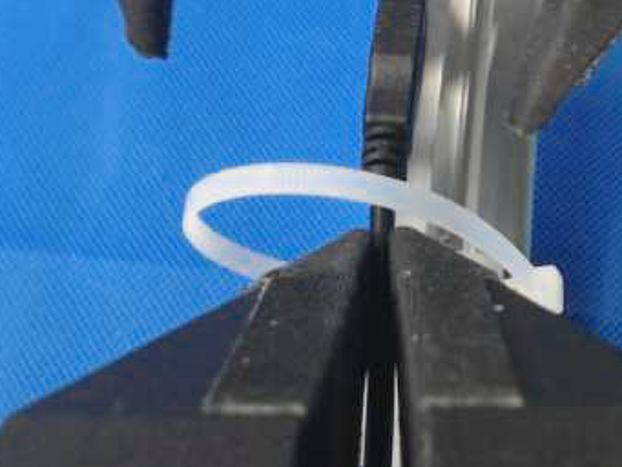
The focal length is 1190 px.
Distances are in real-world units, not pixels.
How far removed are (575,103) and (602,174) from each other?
18 mm

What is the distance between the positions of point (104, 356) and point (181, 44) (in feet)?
0.245

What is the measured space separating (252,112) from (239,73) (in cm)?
1.0

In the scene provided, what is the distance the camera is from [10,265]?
0.252 meters

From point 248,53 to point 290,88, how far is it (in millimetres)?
13

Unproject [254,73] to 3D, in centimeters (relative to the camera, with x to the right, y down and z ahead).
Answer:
(-1.3, -3.6, 26.6)

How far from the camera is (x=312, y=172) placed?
0.544ft

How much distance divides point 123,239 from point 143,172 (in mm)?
16

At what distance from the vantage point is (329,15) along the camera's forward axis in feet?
0.888

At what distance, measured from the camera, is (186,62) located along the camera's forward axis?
0.269 metres

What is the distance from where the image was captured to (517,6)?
23.7 cm

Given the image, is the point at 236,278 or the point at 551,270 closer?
the point at 551,270

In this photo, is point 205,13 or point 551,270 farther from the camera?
point 205,13

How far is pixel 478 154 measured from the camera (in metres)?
0.225

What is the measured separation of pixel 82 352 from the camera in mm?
242

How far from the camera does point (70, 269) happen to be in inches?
9.86

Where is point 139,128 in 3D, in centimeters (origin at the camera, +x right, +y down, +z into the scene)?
(-3.8, -2.3, 26.3)

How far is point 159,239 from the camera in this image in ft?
0.826

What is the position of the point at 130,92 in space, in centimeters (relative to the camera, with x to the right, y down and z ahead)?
(-4.0, -3.2, 26.7)

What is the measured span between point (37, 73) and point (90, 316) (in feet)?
0.200
